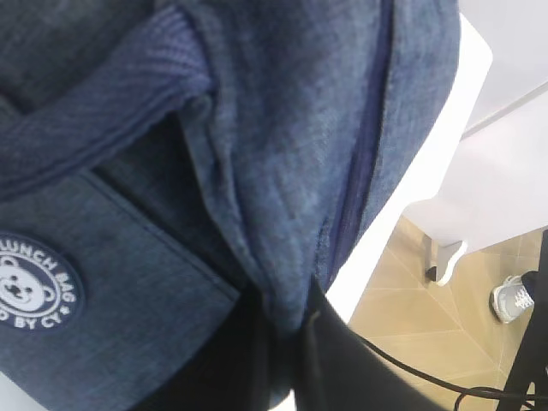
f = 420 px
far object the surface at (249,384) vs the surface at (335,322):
the surface at (335,322)
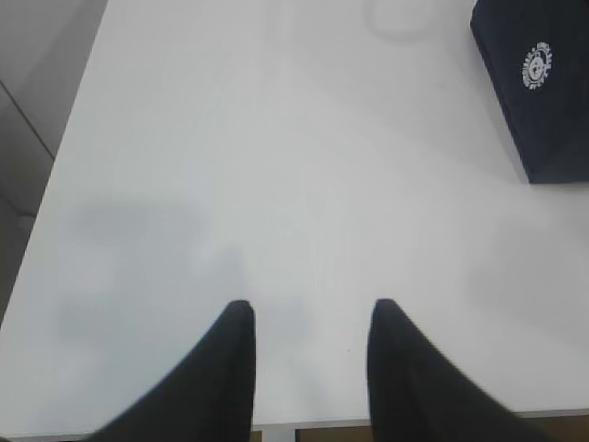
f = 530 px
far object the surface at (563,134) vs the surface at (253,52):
the surface at (253,52)
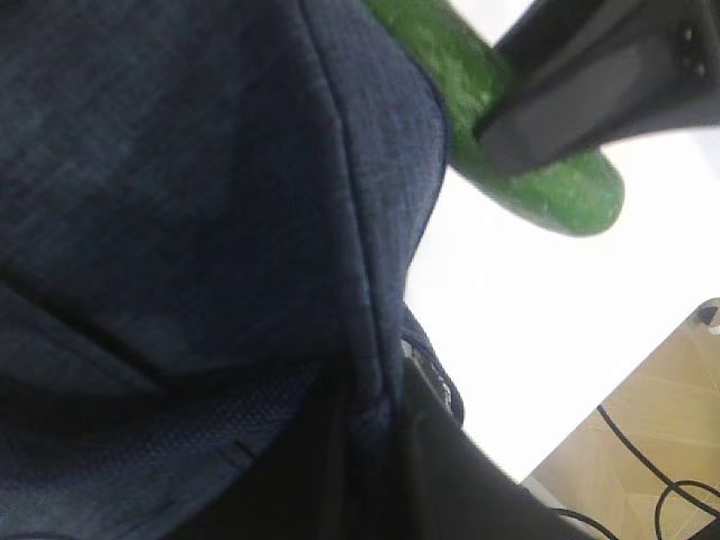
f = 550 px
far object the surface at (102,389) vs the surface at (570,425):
the surface at (570,425)
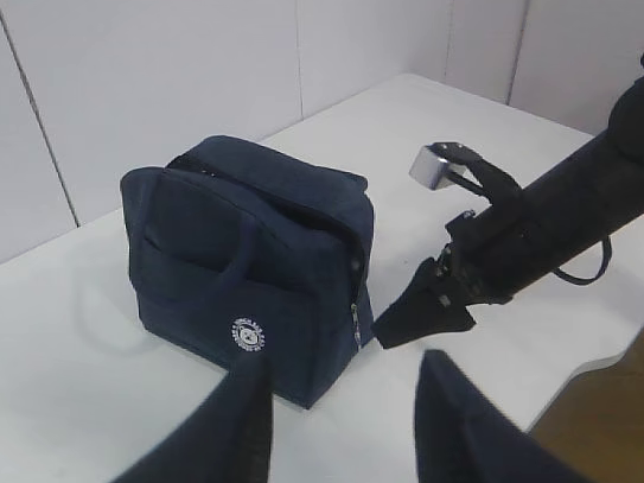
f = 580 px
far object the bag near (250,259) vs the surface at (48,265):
the surface at (48,265)
